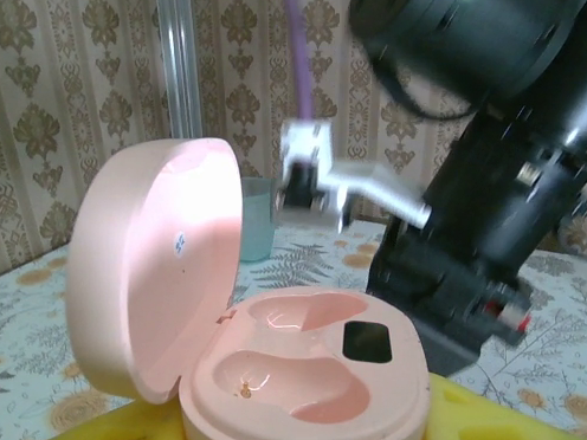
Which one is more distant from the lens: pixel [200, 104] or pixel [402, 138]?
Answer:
It's pixel [200, 104].
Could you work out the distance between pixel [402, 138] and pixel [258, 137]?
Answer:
Just about 25.8 centimetres.
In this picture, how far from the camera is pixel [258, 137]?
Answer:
That's 82.9 centimetres.
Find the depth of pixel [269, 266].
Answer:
It's roughly 59.5 centimetres from the lens.
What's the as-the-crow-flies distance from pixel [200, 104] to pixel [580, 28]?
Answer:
Estimated: 75.2 centimetres.
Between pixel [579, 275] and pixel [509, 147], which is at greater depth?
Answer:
That's pixel [579, 275].
